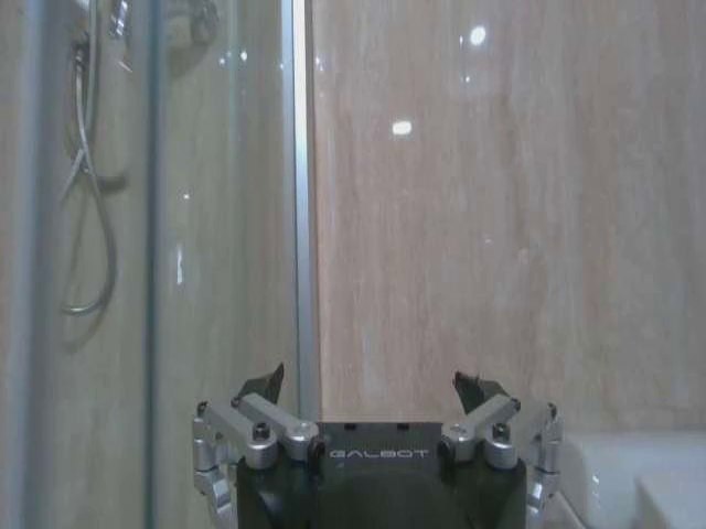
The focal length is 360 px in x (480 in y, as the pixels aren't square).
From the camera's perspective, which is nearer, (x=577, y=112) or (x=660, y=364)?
(x=660, y=364)

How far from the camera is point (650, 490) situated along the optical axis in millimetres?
340

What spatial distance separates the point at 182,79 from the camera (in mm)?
727

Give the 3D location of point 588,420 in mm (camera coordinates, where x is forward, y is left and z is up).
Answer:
(544, -360, -179)

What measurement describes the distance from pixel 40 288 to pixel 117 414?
59.3cm

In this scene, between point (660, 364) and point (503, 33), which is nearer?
point (660, 364)

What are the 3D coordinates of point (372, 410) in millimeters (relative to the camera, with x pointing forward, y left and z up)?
(590, -27, -179)

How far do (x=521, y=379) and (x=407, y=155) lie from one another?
0.344 m

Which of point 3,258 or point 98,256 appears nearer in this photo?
point 3,258

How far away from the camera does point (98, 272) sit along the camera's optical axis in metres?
0.723

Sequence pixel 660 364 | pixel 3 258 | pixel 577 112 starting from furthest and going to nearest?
1. pixel 577 112
2. pixel 660 364
3. pixel 3 258

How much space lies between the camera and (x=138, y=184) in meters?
0.724

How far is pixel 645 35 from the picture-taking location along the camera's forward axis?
0.607 m

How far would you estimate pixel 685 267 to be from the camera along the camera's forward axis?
549mm

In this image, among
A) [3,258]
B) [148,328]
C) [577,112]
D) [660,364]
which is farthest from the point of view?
[148,328]

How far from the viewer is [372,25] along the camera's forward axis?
27.28 inches

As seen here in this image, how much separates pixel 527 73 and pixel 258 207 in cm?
52.2

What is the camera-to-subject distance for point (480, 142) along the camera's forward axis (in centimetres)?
63.3

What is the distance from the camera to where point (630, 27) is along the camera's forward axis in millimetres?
614

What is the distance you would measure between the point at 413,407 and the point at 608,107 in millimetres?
508

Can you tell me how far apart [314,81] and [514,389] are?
1.797ft

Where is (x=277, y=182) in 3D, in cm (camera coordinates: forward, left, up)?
(66.8, 14.7, 11.9)

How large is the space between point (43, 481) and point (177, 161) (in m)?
0.591
